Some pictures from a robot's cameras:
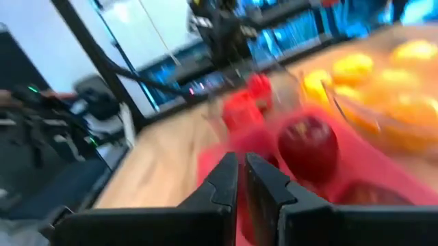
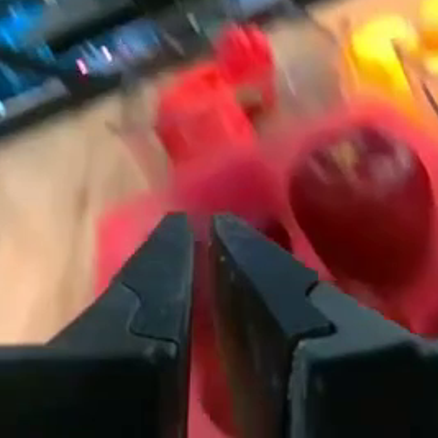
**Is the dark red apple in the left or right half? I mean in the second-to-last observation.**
right

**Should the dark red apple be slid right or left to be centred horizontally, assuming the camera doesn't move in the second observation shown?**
left

